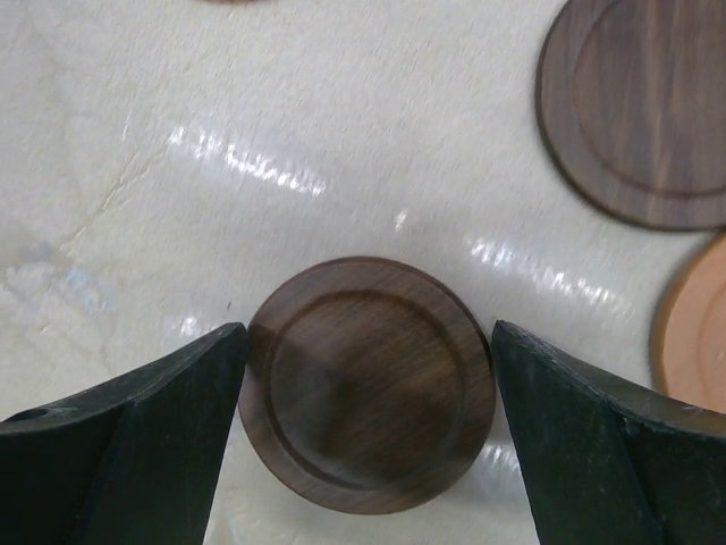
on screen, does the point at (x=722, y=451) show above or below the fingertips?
below
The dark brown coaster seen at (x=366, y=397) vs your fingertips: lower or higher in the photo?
lower
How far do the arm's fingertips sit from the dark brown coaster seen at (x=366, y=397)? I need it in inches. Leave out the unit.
0.9
